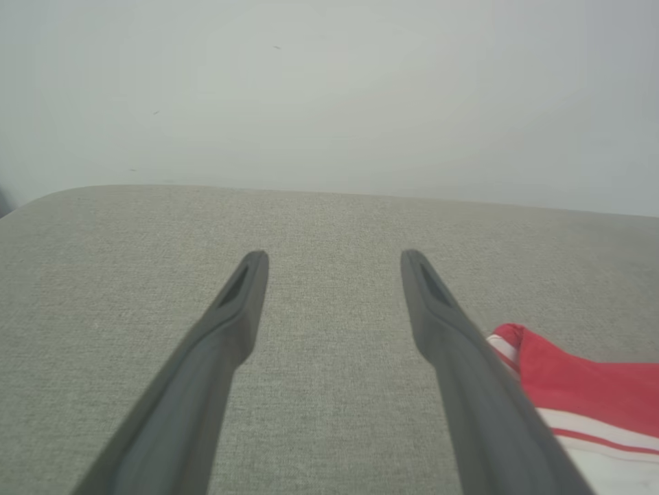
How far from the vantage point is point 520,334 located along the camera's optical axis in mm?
246

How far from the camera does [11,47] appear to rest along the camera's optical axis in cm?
52.7

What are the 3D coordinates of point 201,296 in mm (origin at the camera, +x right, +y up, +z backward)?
(-100, -38, -272)

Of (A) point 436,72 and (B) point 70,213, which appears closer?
(B) point 70,213

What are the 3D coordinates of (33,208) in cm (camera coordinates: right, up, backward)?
(-34.0, 4.5, -39.4)

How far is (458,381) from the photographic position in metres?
0.066

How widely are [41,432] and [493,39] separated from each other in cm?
71.2

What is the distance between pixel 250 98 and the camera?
0.577 meters

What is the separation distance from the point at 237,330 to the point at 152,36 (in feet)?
2.034

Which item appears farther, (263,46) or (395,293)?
(263,46)

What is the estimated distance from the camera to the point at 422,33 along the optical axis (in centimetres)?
52.5

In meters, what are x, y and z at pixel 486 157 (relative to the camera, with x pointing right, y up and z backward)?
(0.311, 0.178, -0.644)

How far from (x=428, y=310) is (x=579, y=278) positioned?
13.15 inches

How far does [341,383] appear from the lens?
0.713 feet

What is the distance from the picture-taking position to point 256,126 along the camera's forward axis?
604 millimetres

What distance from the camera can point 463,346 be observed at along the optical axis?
70 mm

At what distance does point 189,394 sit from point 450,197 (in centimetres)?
69.6

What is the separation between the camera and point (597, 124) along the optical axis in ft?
2.012

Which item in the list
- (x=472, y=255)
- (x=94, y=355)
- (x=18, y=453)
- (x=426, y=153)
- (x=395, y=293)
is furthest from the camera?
(x=426, y=153)

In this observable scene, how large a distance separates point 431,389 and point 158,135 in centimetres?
61.9

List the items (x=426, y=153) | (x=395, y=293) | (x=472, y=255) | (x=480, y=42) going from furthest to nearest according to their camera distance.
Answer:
1. (x=426, y=153)
2. (x=480, y=42)
3. (x=472, y=255)
4. (x=395, y=293)

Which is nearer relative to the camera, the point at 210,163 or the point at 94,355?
the point at 94,355

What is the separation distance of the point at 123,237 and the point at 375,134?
1.458ft
